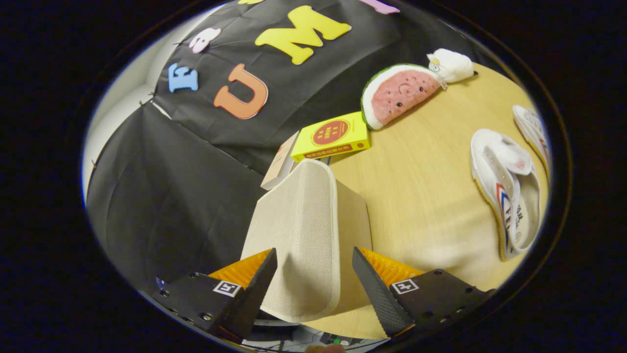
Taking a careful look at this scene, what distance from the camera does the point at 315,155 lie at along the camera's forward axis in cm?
49.9

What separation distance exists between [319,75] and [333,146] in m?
0.430

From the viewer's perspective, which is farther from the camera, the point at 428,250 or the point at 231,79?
the point at 231,79

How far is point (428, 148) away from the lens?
27.1 cm

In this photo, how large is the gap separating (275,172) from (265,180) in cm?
8.2

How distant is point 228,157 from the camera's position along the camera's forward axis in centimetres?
90.9

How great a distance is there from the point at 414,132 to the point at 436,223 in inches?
10.38

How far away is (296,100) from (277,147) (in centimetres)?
33.8

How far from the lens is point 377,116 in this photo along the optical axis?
15.33 inches

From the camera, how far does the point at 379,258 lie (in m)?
0.113

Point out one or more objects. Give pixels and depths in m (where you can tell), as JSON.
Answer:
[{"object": "small white plush", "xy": [450, 64]}, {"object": "wooden table", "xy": [422, 196], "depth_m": 0.232}, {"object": "yellow book", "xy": [333, 138], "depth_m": 0.466}, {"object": "pale box", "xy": [279, 166], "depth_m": 0.567}, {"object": "watermelon plush", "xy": [399, 93], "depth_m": 0.320}]

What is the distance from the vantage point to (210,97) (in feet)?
2.121

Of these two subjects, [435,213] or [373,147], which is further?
[373,147]

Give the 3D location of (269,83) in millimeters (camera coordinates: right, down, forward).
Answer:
(-239, -532, 604)

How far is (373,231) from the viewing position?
26.8 centimetres

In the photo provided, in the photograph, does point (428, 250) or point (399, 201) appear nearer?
point (428, 250)

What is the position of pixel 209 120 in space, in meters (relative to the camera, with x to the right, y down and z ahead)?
(-0.687, -0.422, 0.757)

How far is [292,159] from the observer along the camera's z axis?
0.572 meters
